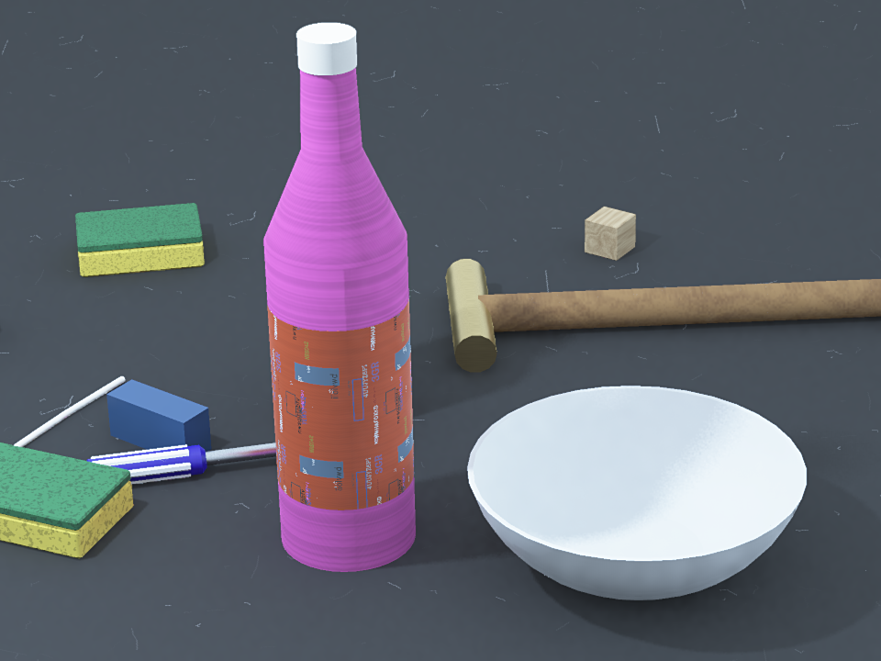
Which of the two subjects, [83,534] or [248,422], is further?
[248,422]

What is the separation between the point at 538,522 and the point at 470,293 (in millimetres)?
257

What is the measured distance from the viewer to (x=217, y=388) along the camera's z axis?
1516mm

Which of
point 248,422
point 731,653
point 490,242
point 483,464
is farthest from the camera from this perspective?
point 490,242

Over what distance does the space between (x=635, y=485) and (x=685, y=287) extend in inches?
8.94

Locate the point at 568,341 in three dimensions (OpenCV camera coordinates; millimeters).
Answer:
(83, 7, 1562)

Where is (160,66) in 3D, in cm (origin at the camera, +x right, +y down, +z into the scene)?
(-23.4, -22.0, 200.8)

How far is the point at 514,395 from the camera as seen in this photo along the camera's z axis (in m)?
1.501

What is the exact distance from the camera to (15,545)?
1359 millimetres

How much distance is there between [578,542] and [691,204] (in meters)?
0.466

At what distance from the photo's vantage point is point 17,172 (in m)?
1.821

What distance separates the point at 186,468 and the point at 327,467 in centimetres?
14.3

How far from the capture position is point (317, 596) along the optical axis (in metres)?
1.309

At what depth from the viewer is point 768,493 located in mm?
1335

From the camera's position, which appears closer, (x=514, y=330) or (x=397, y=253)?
(x=397, y=253)

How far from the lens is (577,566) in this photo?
4.085 ft

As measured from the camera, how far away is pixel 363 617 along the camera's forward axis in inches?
50.78

